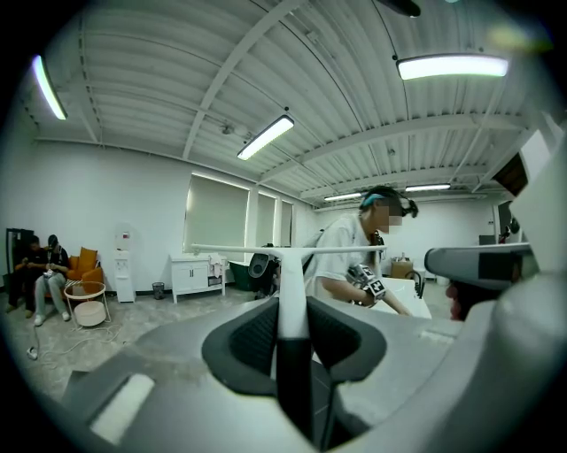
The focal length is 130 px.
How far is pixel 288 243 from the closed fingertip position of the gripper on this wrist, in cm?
438.3

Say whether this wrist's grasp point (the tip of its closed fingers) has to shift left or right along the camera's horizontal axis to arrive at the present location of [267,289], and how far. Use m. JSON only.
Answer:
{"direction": "left", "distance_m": 0.370}

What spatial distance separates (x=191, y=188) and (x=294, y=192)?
115.05 inches

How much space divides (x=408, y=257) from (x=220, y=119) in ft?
17.554

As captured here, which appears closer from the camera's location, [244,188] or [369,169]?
[369,169]

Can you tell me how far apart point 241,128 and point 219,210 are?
6.319 feet

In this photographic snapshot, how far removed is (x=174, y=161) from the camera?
6.640 feet

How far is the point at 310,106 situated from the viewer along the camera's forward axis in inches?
50.68

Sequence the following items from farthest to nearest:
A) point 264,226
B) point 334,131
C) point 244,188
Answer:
point 264,226, point 244,188, point 334,131

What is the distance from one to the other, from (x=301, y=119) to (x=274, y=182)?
7.205 ft

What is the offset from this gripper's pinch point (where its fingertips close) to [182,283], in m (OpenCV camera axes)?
(-1.707, 0.828, 1.680)

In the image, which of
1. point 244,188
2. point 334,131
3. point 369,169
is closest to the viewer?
point 334,131

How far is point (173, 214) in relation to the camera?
209.0 cm

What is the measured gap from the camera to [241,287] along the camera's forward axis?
2.624m

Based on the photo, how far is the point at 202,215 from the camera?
8.472 feet

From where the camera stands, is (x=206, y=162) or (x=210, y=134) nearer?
(x=210, y=134)

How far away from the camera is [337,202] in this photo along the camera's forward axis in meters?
4.518

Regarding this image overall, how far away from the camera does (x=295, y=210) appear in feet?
14.897

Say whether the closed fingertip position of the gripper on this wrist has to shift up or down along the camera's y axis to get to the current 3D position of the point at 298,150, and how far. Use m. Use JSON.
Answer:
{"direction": "up", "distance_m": 1.527}

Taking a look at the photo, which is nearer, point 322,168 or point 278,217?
point 322,168

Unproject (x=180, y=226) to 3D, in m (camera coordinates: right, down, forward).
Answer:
(-2.052, -0.079, 2.192)

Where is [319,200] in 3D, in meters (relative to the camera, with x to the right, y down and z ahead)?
(1.164, -1.051, 4.573)

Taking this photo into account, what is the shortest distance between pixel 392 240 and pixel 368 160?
267.4cm

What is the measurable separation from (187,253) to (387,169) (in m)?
4.651

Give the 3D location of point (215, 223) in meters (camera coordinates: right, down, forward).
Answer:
(-1.588, -0.152, 2.800)

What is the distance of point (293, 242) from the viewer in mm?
4452

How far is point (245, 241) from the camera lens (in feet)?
10.915
